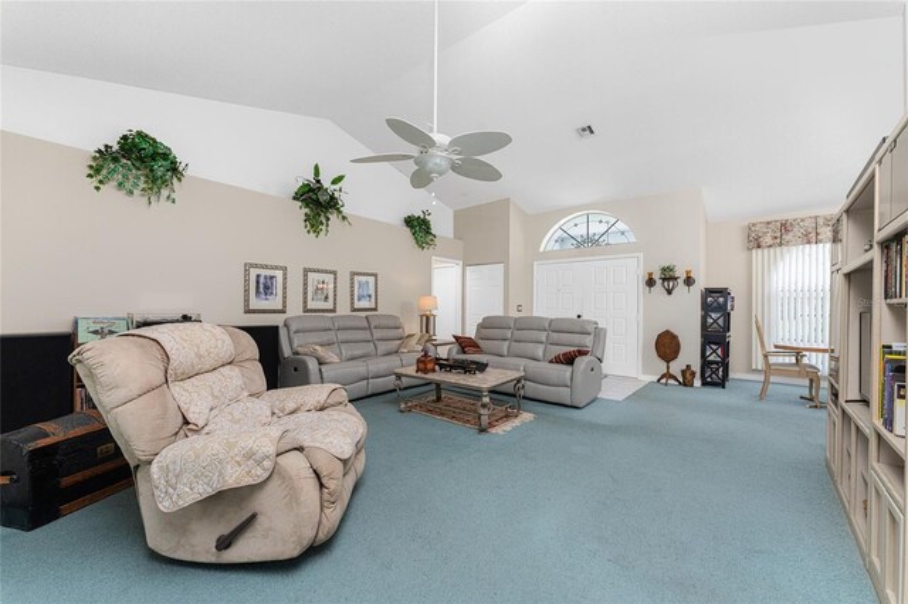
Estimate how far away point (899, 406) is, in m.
1.488
